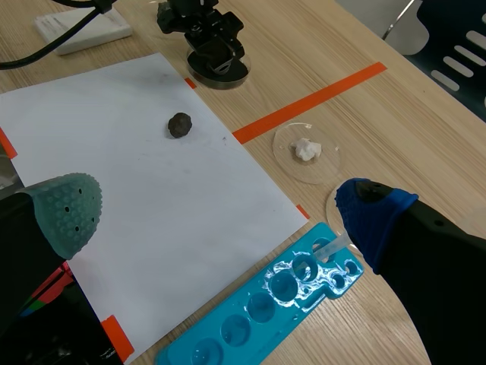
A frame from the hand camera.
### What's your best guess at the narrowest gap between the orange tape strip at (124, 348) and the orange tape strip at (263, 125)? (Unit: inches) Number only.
8.7

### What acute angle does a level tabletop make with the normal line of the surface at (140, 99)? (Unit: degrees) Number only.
90

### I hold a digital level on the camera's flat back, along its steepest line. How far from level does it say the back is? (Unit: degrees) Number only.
32

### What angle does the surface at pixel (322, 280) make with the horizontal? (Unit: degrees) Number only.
4

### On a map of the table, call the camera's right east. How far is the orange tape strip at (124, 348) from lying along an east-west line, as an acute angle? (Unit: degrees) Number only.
52

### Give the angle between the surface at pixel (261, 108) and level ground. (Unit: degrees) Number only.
0

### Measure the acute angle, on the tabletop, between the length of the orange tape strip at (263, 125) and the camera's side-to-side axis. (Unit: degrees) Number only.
38

